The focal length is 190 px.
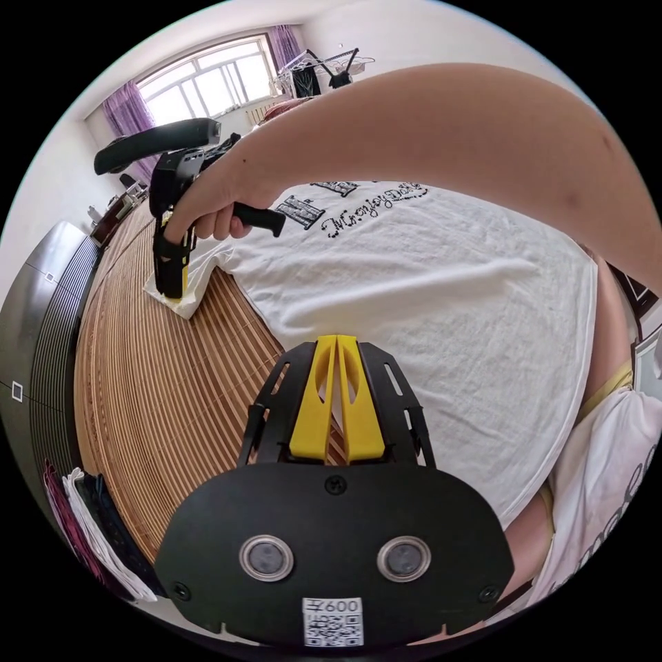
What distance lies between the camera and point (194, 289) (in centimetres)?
39.1

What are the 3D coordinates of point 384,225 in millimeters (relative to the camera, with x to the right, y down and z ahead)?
(112, -256, 393)

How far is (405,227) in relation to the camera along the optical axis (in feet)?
1.270

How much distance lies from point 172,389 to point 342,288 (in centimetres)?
41.0

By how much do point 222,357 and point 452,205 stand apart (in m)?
0.683

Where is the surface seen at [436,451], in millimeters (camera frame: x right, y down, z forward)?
(143, 158, 225)

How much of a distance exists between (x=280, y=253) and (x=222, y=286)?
0.505 ft

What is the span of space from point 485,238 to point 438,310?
287 millimetres

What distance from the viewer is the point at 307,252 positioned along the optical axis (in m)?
0.386

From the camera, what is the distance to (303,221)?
0.430m

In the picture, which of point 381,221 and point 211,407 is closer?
point 211,407

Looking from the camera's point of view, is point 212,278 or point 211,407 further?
point 212,278

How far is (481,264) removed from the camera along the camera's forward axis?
1.084ft

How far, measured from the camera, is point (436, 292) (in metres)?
0.317

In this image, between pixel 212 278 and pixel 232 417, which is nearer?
pixel 232 417

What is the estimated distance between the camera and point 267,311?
344 mm

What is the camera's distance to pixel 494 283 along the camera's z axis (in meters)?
0.310

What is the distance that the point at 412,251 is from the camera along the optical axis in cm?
35.8

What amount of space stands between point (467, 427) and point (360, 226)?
441 mm

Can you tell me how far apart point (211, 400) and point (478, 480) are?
1.514 feet

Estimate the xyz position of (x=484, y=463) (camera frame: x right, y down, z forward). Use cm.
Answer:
(22.3, 18.6, 20.2)
